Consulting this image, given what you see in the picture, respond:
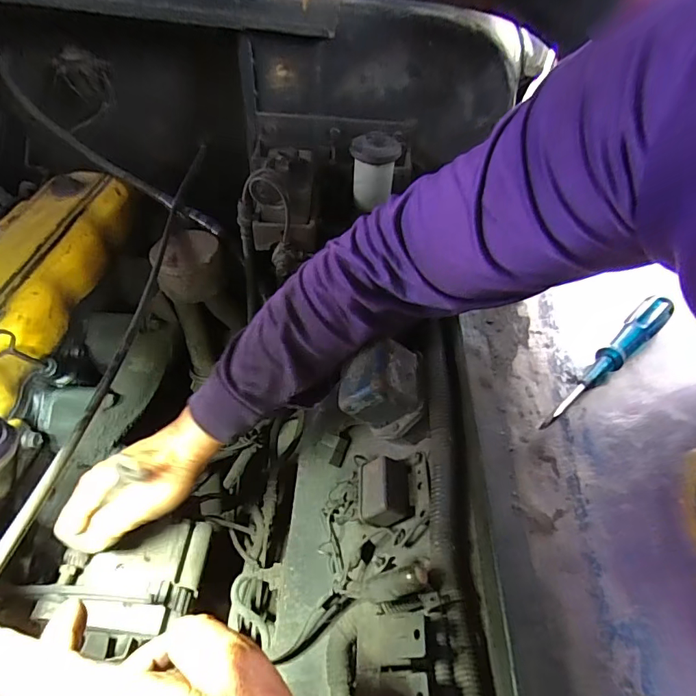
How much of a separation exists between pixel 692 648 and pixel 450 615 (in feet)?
0.447

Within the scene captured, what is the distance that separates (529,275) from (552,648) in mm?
215

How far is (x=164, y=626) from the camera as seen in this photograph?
0.417 meters

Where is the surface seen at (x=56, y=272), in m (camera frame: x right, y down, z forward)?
(-0.340, -0.087, 0.528)

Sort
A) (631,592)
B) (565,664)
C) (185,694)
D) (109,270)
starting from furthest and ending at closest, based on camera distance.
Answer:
(109,270), (631,592), (565,664), (185,694)

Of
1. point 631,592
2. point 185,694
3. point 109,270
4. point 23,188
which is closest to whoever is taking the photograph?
point 185,694

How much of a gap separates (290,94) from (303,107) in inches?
0.83

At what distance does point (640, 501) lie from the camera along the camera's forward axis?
0.317 m

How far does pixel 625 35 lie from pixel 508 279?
5.22 inches

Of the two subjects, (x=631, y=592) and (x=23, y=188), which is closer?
(x=631, y=592)

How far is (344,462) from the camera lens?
1.501 ft

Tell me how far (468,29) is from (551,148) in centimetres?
42.6

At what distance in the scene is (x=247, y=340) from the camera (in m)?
0.395

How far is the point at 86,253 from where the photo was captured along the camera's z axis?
0.571 meters

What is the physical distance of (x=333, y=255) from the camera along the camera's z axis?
14.23 inches

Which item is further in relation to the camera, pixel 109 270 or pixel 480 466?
pixel 109 270

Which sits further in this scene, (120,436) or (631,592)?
(120,436)

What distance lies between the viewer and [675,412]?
1.199 feet

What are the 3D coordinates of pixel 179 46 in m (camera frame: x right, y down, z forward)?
(-0.208, -0.372, 0.558)

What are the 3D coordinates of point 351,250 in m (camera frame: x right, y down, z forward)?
(0.003, -0.077, 0.356)

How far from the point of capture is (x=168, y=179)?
0.788 metres

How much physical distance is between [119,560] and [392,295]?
1.163ft

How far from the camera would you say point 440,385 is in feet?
1.262
